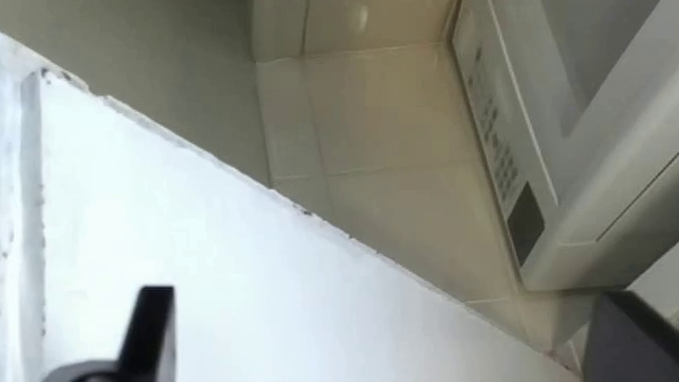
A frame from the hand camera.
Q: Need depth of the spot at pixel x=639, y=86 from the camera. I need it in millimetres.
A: 502 mm.
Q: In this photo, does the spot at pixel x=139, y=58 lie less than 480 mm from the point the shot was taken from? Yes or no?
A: No.
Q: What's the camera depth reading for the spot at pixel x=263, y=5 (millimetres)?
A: 787 mm.
